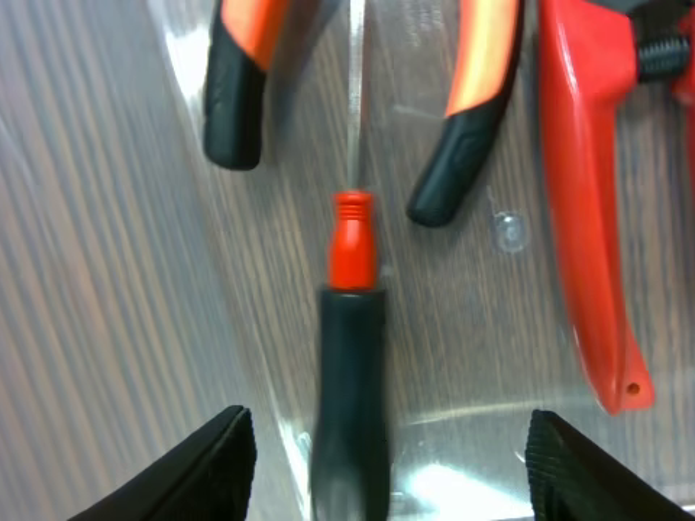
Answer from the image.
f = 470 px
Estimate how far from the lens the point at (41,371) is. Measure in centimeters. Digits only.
16.1
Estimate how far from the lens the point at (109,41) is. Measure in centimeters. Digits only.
13.3
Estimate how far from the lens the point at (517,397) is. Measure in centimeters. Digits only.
13.1
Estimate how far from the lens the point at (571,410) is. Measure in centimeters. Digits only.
12.8
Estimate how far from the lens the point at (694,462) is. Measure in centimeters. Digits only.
12.4
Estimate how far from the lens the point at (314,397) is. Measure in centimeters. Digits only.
14.3
